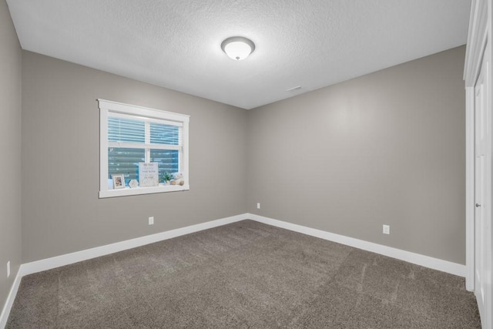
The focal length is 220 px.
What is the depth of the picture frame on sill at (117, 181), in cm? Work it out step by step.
Opposite edges: (118, 173), (118, 188)
Actual size ≈ 21.6 cm
Apparent size = 188 − 173 = 15 px
Depth = focal length × actual size / apparent size = 220 × 21.6 / 15 = 316.8 cm
